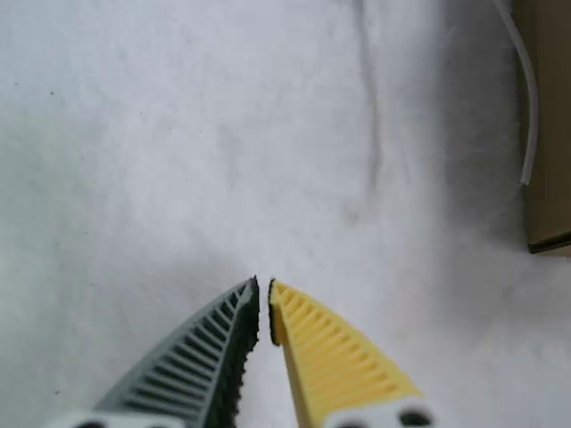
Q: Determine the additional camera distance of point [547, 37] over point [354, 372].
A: It's 5.7 cm deeper.
